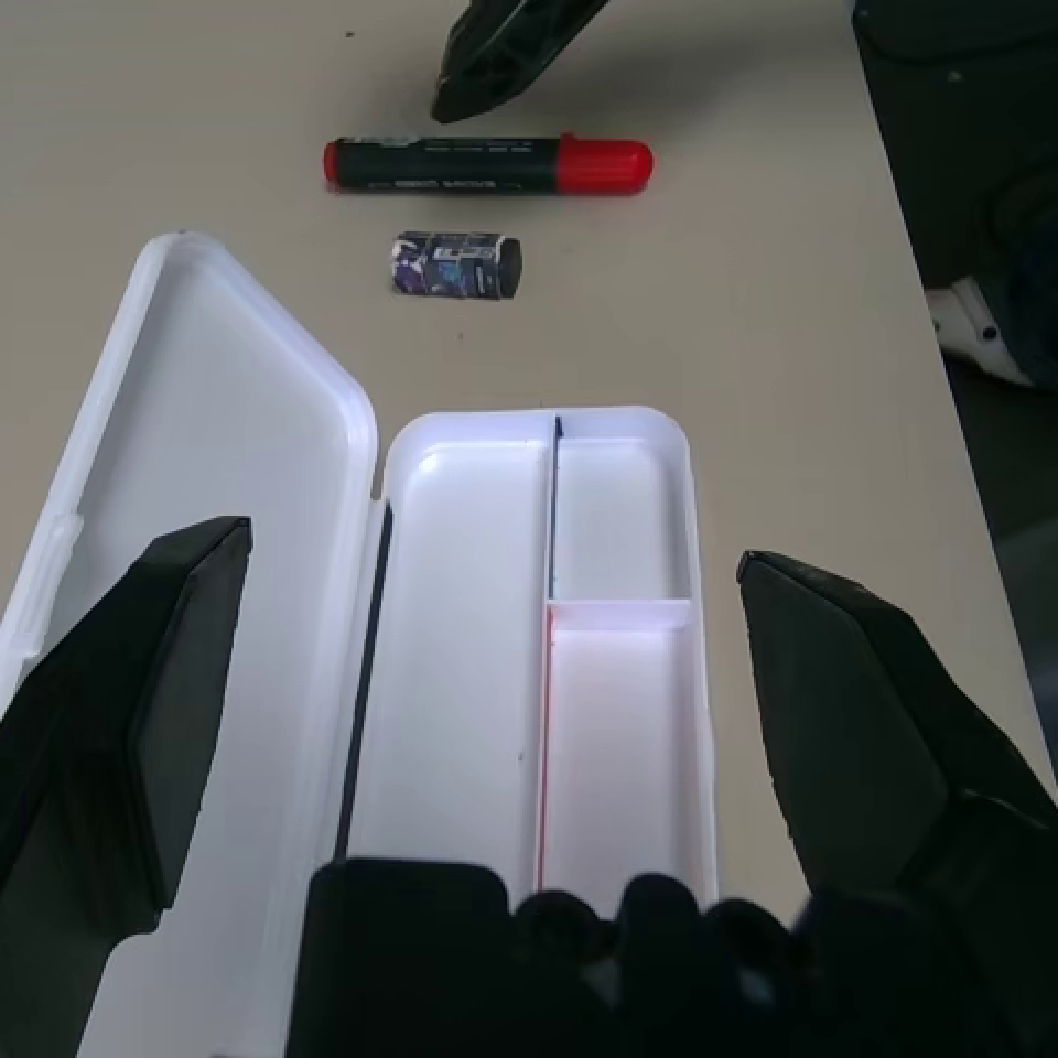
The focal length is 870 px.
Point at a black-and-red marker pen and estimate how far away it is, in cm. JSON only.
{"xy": [468, 166], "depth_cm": 31.9}
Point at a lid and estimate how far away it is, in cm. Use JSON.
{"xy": [219, 408], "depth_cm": 21.0}
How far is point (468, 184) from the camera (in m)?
0.323
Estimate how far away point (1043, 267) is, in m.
1.181
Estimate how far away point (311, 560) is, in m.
0.229
